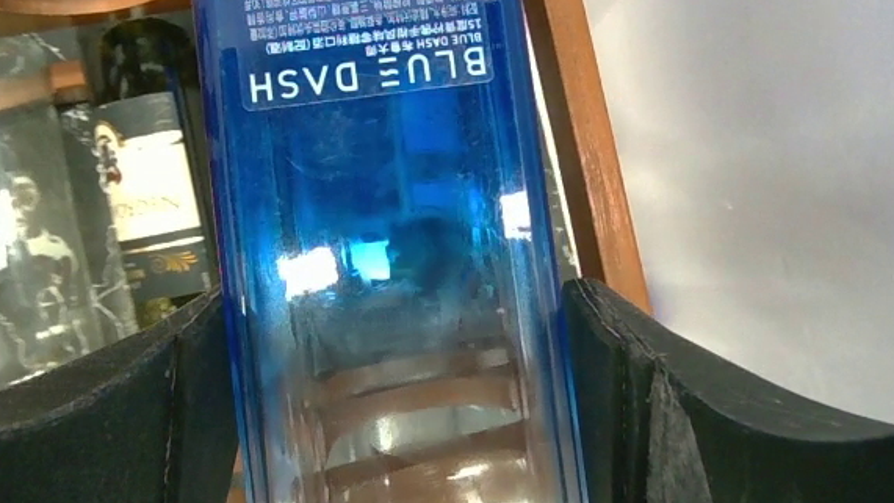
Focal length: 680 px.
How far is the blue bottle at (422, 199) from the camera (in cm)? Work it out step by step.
Physical span ≈ 6.0 cm
Endpoints: (218, 224), (540, 185)
Span in the image = √((540 - 218)² + (224 - 185)²) = 324 px
Distance from the camera = focal length × physical span / span in the image = 680 × 6.0 / 324 = 12.6 cm
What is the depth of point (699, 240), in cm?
40.2
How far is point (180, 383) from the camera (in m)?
0.098
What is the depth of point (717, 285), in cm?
39.2
